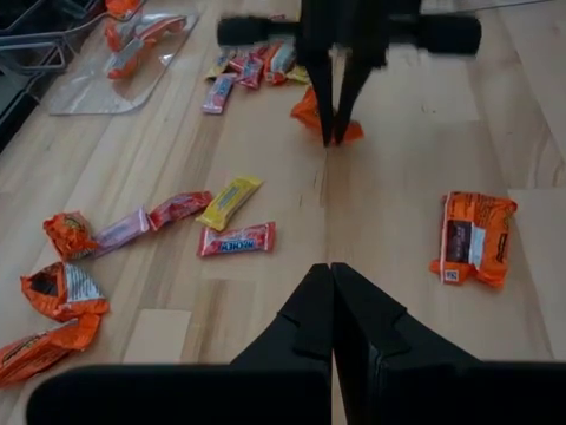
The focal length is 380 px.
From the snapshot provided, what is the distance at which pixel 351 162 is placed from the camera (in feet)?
1.091

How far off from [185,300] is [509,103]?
1.067 feet

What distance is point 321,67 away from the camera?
282 mm

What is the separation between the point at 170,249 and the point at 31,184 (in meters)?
0.201

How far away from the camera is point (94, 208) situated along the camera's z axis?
36.2cm

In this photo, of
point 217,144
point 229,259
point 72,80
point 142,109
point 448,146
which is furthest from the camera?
point 72,80

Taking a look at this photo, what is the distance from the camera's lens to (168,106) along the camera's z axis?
0.436 meters

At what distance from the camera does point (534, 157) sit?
298 mm

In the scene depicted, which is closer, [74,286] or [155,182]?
[74,286]

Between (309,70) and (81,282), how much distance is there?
0.778 feet

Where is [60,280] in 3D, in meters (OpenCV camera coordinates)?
(-0.168, 0.051, 0.289)

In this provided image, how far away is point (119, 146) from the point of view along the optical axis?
0.411 meters

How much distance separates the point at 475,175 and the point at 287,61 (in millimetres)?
229

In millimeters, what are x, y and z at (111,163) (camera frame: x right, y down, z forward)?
(-178, -51, 397)

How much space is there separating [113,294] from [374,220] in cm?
21.2

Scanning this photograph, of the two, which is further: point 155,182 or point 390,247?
point 155,182

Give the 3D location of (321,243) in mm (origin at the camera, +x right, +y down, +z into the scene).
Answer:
(29, 24, 290)

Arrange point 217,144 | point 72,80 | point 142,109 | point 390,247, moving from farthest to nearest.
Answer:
1. point 72,80
2. point 142,109
3. point 217,144
4. point 390,247

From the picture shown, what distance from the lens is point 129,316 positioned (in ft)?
0.936

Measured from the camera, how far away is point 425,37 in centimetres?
26.0

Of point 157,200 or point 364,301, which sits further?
point 157,200

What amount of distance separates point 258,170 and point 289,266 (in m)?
0.104

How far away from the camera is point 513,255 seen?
25.5cm
